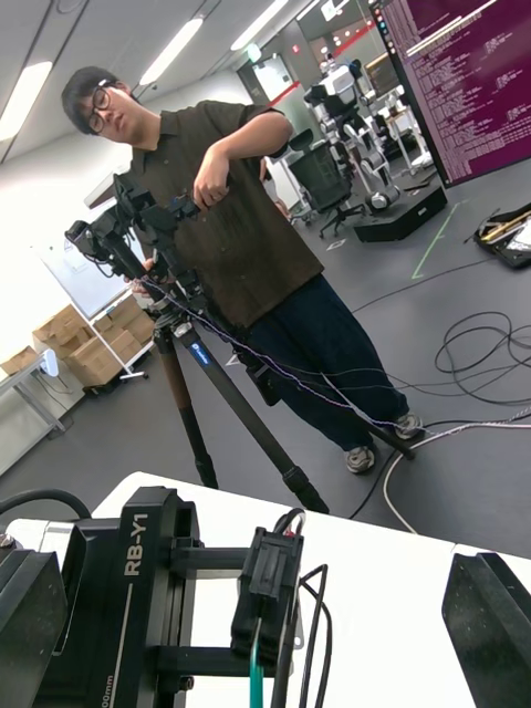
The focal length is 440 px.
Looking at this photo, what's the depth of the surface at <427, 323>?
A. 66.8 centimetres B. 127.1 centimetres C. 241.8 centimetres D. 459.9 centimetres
C.
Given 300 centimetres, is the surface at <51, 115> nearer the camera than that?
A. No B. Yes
A.
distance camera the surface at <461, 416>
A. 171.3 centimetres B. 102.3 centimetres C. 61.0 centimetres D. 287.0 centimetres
A.
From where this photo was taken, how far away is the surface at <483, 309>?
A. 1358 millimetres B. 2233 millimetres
B.
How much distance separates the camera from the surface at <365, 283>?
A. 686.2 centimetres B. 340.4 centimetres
B.
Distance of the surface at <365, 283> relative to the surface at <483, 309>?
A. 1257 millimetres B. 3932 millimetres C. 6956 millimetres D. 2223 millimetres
A.
